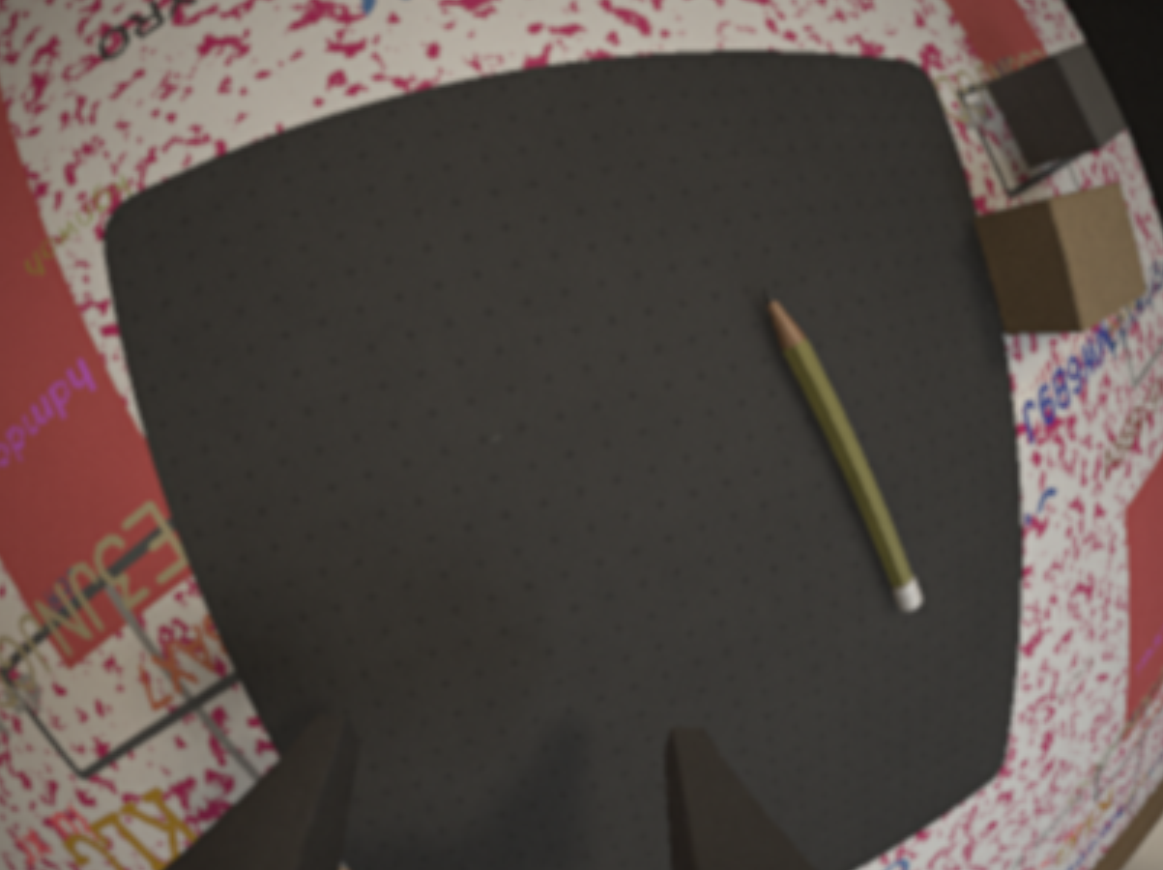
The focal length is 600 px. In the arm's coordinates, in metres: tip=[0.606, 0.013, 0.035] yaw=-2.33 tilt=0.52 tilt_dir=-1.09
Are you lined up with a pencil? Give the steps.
Pencil: at (845, 453)
Spot straight below the gripper: (494, 668)
Error right in the image ≈ 0.096 m
Error up in the image ≈ 0.058 m
Image right, in the arm's axes = (cos(yaw), sin(yaw)) = (cos(-2.33), sin(-2.33)) = (-0.688, -0.725)
Image up, in the arm's axes = (-sin(yaw), cos(yaw)) = (0.725, -0.688)
Move = error right × image right + error up × image up = 0.096 × (-0.688, -0.725) + 0.058 × (0.725, -0.688) = (-0.024, -0.110) m
New position = tip + move = (0.606, 0.013) + (-0.024, -0.110) = (0.582, -0.097) m
Length of the move = √((-0.024)² + (-0.110)²) = 0.113 m
Lined up (within 0.02 m)? 0.113 ≥ 0.02, so no
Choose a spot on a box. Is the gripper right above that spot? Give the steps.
Box: at (1062, 262)
Spot straight below the gripper: (494, 668)
Error right in the image ≈ 0.169 m
Error up in the image ≈ 0.123 m
Image right, in the arm's axes = (cos(yaw), sin(yaw)) = (cos(-2.33), sin(-2.33)) = (-0.688, -0.725)
Image up, in the arm's axes = (-sin(yaw), cos(yaw)) = (0.725, -0.688)
Move = error right × image right + error up × image up = 0.169 × (-0.688, -0.725) + 0.123 × (0.725, -0.688) = (-0.027, -0.207) m
New position = tip + move = (0.606, 0.013) + (-0.027, -0.207) = (0.579, -0.194) m
Length of the move = √((-0.027)² + (-0.207)²) = 0.209 m
Lined up (within 0.02 m)? 0.209 ≥ 0.02, so no
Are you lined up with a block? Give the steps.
Block: at (1057, 105)
Spot straight below the gripper: (494, 668)
Error right in the image ≈ 0.192 m
Error up in the image ≈ 0.190 m
Image right, in the arm's axes = (cos(yaw), sin(yaw)) = (cos(-2.33), sin(-2.33)) = (-0.688, -0.725)
Image up, in the arm's axes = (-sin(yaw), cos(yaw)) = (0.725, -0.688)
Move = error right × image right + error up × image up = 0.192 × (-0.688, -0.725) + 0.190 × (0.725, -0.688) = (0.006, -0.270) m
New position = tip + move = (0.606, 0.013) + (0.006, -0.270) = (0.612, -0.257) m
Length of the move = √(0.006² + (-0.270)²) = 0.270 m
Lined up (within 0.02 m)? 0.270 ≥ 0.02, so no
